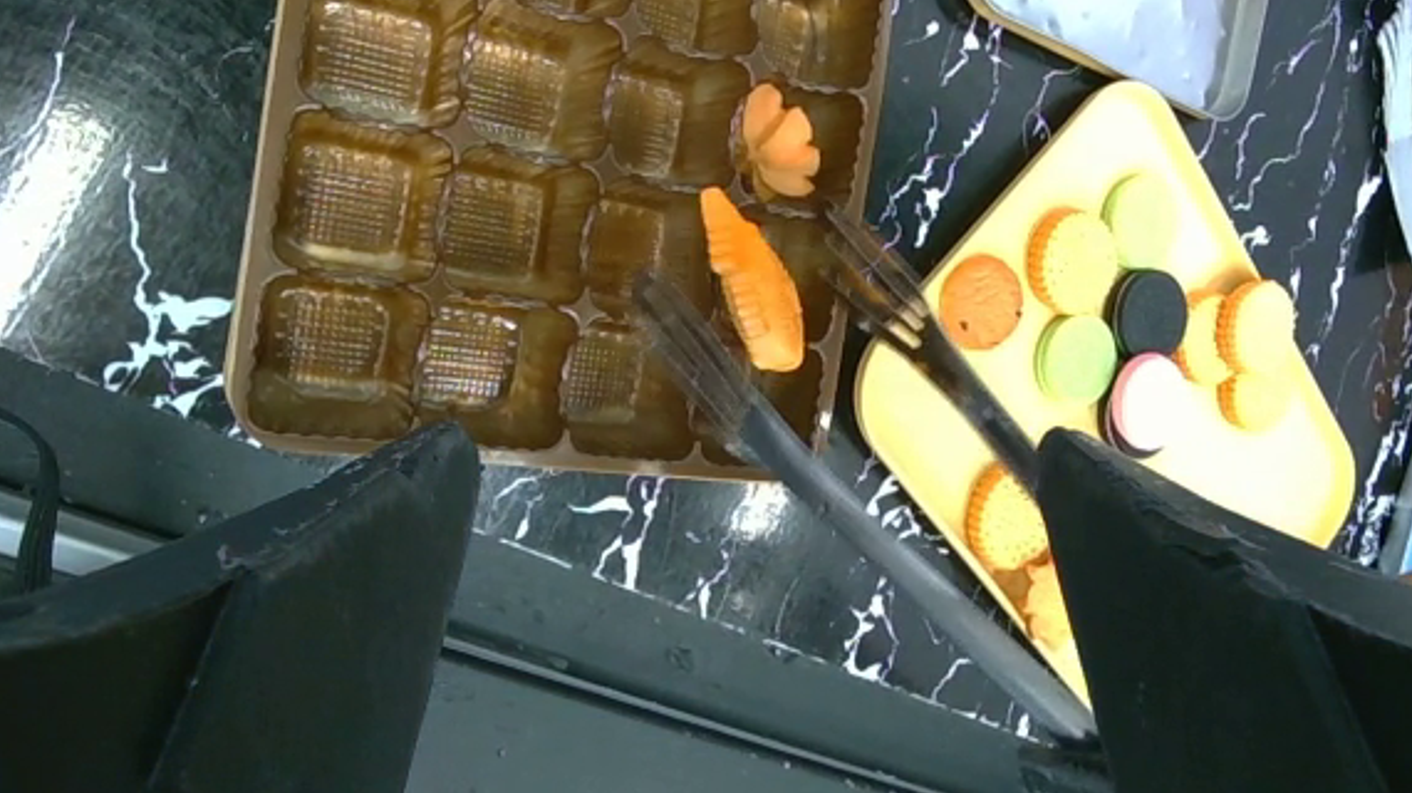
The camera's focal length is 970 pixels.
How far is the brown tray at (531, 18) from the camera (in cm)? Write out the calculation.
Physical span ≈ 18.0 cm
Edge pixels: (265, 97), (865, 185)
Span in pixels = √((865 − 265)² + (185 − 97)²) = 606 px
Distance from the camera = focal length × physical span ÷ span in pixels = 970 × 18.0 ÷ 606 = 28.8 cm
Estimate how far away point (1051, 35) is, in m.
0.43
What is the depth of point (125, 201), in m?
0.28
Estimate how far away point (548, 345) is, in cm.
32.5
